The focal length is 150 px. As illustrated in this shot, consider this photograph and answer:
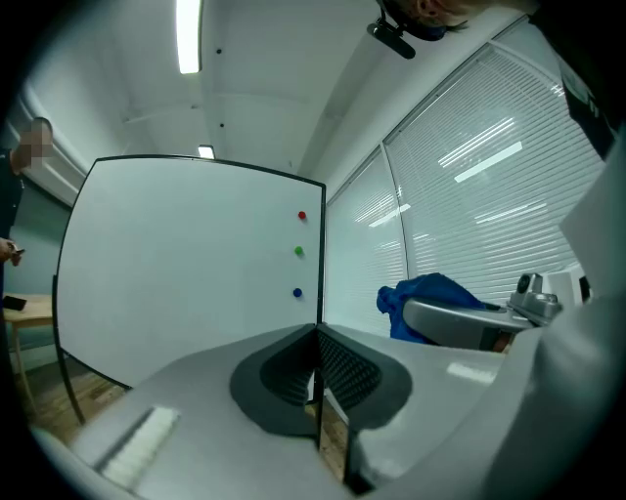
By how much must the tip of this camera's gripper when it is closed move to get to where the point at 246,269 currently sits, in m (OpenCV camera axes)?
(-0.224, 0.007, 0.334)

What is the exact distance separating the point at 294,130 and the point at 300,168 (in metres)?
0.805

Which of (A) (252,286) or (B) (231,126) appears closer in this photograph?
(A) (252,286)

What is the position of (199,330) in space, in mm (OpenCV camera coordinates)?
(-366, 256, 362)

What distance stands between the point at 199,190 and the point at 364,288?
1.194m

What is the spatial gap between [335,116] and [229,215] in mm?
2258

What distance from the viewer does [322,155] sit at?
2372mm

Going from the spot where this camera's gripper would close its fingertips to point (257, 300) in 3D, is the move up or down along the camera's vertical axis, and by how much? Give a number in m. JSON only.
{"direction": "down", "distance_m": 0.109}

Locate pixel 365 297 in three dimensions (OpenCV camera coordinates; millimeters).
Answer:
(403, 380, 1116)

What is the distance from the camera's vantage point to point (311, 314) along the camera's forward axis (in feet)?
1.597

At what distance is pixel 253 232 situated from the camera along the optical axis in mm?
467

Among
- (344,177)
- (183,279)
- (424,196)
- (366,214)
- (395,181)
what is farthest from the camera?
(344,177)

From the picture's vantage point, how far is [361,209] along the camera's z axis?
124.6 cm

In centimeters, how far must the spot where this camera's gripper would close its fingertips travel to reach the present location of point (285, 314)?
40.3

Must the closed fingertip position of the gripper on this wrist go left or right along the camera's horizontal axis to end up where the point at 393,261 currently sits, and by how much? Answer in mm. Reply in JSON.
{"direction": "right", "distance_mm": 501}

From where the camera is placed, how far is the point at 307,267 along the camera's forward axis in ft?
1.672

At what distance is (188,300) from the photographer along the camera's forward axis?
0.365 m

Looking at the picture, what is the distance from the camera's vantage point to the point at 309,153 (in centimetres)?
234.1

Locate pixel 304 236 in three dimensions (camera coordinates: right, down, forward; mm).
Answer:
(-36, -47, 523)

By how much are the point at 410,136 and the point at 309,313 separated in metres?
1.207

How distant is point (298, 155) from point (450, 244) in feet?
8.735

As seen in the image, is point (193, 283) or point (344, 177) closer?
point (193, 283)

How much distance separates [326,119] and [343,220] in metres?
1.605

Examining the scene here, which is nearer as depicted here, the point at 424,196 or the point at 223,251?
the point at 223,251

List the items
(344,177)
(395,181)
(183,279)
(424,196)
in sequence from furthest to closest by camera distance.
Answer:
(344,177), (395,181), (424,196), (183,279)

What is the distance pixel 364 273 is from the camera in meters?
1.154

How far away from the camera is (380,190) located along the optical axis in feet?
3.385
